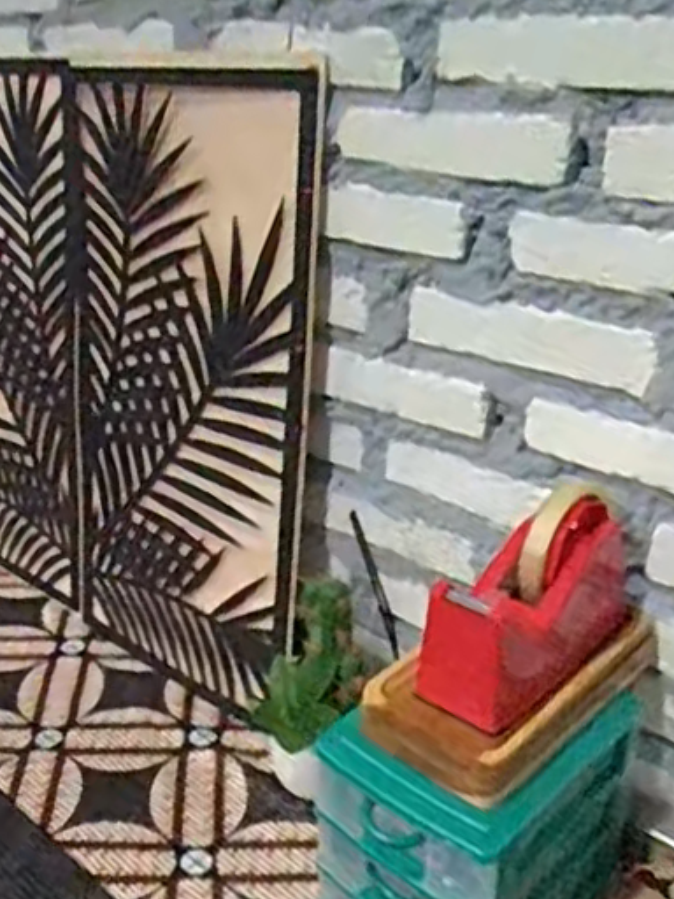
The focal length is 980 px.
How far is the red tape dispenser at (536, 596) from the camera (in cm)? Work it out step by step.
Edges: (417, 696), (623, 537)
Actual size ≈ 16.3 cm
Apparent size = √((623 - 417)² + (696 - 537)²) = 260 px
Depth = focal length × actual size / apparent size = 980 × 16.3 / 260 = 61.4 cm
